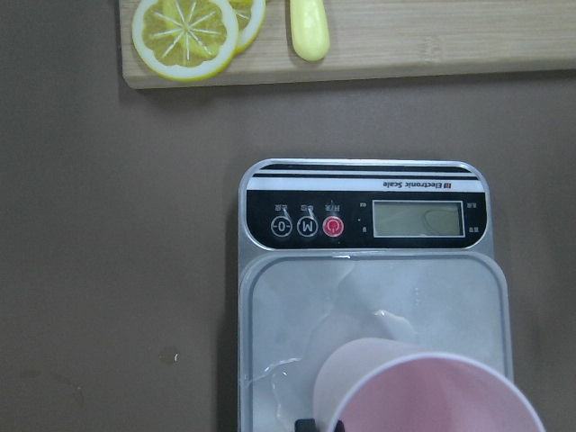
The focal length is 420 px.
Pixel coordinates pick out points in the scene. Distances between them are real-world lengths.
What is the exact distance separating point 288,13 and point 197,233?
0.462 feet

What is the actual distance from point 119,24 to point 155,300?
168 millimetres

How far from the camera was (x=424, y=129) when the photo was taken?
0.27 meters

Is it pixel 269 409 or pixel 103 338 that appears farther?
pixel 103 338

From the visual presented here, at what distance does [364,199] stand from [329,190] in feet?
0.07

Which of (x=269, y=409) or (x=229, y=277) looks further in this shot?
(x=229, y=277)

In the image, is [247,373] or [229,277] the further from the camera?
[229,277]

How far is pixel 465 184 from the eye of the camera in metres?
0.25

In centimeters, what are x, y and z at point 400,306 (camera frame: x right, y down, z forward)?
(5.8, 4.6, 21.7)

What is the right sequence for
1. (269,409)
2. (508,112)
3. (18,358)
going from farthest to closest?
(508,112), (18,358), (269,409)

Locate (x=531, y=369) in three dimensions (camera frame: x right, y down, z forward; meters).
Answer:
(0.151, 0.094, 0.259)

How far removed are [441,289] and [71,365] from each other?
206mm

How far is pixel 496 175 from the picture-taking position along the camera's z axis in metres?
0.27

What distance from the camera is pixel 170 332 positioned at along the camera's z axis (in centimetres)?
23.8

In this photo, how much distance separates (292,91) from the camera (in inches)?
10.35

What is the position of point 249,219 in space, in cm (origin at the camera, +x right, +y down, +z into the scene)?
(-2.1, 0.0, 22.9)

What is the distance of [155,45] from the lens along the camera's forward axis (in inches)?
9.15

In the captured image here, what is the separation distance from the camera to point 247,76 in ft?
0.81

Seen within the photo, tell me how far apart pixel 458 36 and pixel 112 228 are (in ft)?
0.79

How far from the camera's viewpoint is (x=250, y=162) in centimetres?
25.5

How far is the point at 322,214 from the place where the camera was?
0.23 metres

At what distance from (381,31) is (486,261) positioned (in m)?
0.15

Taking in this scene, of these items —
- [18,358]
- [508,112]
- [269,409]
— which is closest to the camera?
[269,409]
